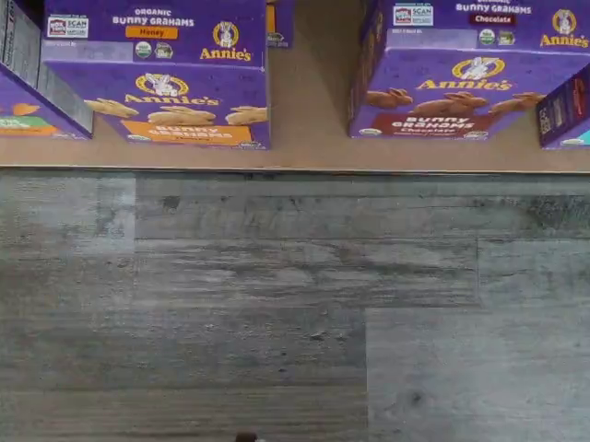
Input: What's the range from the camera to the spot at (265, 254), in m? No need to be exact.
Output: About 0.60 m
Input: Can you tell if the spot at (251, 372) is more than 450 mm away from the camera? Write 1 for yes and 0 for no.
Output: 1
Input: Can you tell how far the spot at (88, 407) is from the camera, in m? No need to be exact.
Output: About 0.57 m
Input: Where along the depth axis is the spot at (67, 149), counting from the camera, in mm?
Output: About 534 mm
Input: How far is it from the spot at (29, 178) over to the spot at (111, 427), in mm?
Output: About 276 mm
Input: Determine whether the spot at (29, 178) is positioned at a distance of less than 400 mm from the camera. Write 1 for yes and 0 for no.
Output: 0
